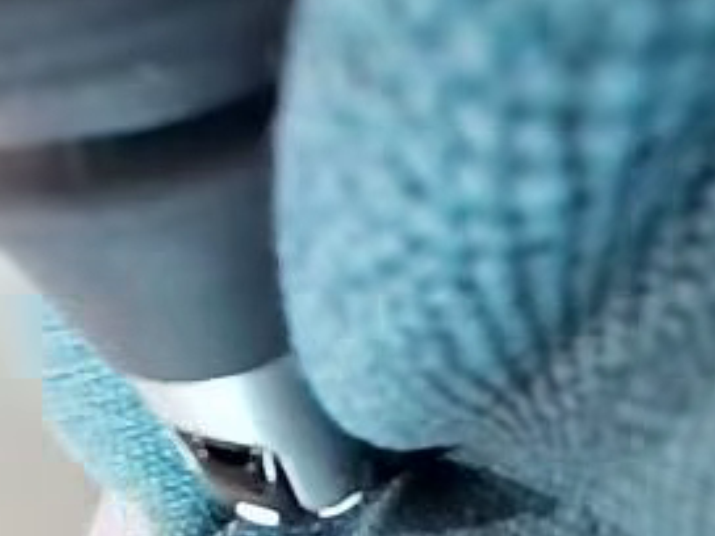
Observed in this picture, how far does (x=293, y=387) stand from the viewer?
8.1 cm

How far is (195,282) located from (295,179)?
1.5cm

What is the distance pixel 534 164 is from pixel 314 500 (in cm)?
5.0

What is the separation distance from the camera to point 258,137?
6.5 centimetres

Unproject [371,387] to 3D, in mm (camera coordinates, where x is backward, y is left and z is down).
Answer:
(-73, -1, 11)

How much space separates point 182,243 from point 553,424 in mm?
36

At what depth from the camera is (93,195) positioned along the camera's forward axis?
0.067 metres

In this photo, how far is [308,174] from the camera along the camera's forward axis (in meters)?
0.064

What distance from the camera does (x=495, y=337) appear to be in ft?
0.204

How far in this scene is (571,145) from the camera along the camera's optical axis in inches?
1.96

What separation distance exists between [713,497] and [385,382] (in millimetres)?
29

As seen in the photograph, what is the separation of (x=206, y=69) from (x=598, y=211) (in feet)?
0.103

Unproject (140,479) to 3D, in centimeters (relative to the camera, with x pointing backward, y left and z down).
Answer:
(-9.6, 2.5, 2.5)

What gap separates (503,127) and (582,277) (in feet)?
0.042

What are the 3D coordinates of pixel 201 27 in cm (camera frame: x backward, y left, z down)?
(-6.0, 1.1, -1.8)

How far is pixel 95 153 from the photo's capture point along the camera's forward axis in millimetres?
66

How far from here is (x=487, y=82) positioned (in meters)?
0.051

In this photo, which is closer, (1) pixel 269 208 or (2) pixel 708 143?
(2) pixel 708 143

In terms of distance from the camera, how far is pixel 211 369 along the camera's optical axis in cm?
8.0
